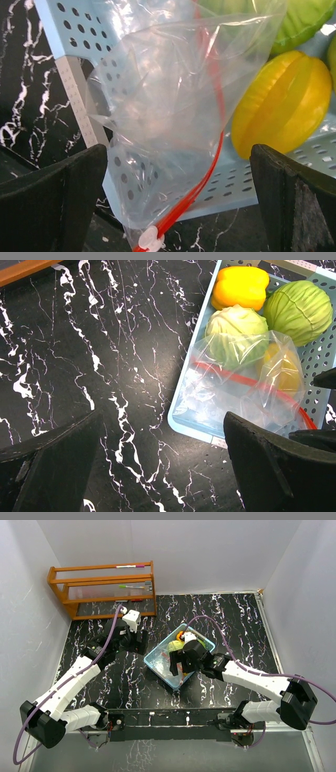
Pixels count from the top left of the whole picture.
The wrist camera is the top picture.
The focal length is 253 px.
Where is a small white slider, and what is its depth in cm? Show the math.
Location: (150, 240)
Endpoints: (143, 232), (159, 249)
Span in the image = sqrt((159 - 143)^2 + (249 - 232)^2) = 23 px
Physical span ≈ 1.5 cm
Distance from the camera = focal length * physical span / span in the image = 253 * 1.5 / 23 = 16.5 cm
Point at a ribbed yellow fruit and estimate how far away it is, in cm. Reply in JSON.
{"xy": [285, 105], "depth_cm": 18.7}
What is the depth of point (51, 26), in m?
0.19
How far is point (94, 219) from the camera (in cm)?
30.6
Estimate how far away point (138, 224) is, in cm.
18.7
